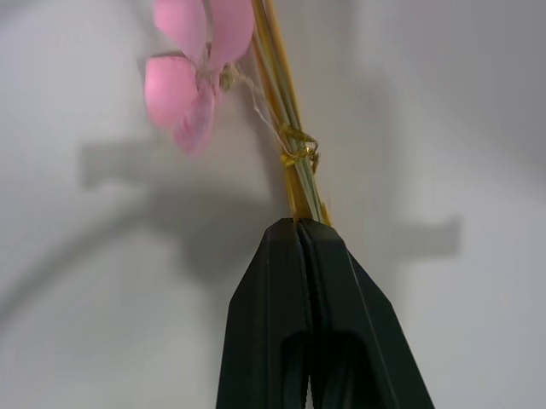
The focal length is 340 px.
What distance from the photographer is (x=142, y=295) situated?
11.2 cm

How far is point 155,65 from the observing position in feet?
0.324

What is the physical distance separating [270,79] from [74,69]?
0.060m

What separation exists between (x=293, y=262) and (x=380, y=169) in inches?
2.16

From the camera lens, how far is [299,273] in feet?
0.225

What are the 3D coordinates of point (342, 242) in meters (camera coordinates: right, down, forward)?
(0.016, 0.008, 0.077)

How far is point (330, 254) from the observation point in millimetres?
73

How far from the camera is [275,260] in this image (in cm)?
7.1

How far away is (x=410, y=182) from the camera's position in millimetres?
112

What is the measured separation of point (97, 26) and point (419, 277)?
13.2 centimetres

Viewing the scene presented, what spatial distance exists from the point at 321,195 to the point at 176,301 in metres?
0.059

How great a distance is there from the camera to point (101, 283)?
0.111m

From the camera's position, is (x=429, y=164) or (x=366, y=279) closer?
(x=366, y=279)

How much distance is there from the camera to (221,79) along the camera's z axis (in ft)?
0.326

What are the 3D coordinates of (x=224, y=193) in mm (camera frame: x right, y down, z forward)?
(-15, -4, 107)

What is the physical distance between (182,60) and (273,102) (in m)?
0.029

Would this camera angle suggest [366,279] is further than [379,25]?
No

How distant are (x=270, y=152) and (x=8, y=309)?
10.1 cm

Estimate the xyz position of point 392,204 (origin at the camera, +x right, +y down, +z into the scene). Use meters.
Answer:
(0.040, 0.000, 0.113)

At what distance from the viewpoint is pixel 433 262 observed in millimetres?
117
